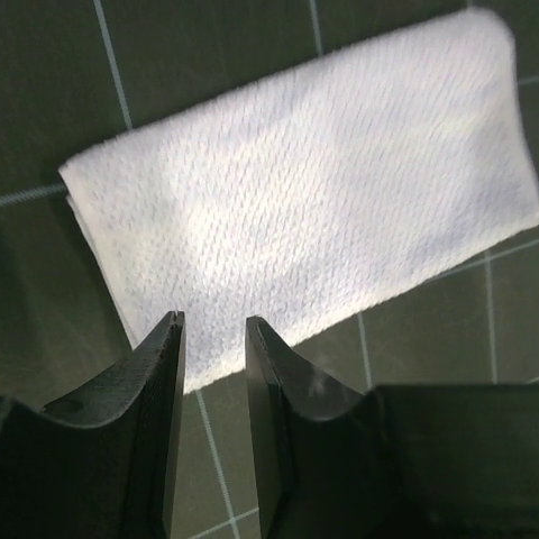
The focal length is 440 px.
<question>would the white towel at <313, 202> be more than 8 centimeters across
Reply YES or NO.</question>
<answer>YES.</answer>
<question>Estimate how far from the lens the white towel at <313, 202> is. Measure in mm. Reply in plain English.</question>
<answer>The distance from the camera to the white towel at <313, 202> is 231 millimeters.</answer>
